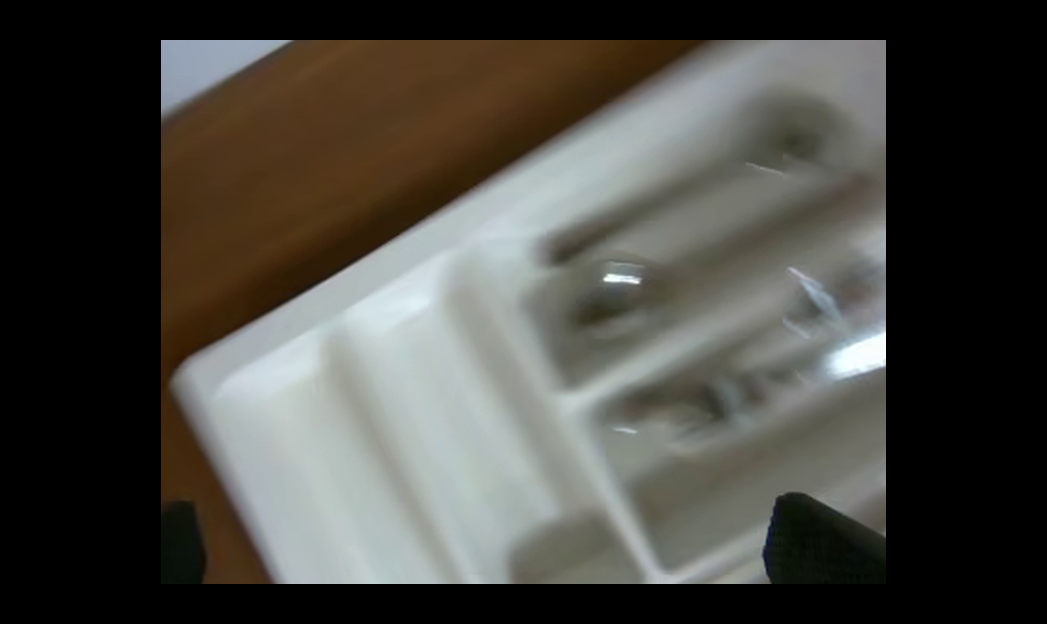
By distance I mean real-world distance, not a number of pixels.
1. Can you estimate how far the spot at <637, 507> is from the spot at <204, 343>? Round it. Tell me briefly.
Straight line: 29 cm.
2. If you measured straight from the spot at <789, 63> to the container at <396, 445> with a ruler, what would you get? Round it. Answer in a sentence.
It comes to 32 cm.
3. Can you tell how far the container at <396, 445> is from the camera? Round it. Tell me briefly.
About 36 cm.
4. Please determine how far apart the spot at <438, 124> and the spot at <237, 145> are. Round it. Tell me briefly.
Somewhere around 13 cm.
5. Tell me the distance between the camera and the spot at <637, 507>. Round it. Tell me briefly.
34 cm, roughly.
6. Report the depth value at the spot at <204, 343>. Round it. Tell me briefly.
About 37 cm from the camera.
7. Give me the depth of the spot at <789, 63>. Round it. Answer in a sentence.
I'd say 34 cm.
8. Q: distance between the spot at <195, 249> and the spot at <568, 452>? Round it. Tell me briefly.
Straight line: 27 cm.
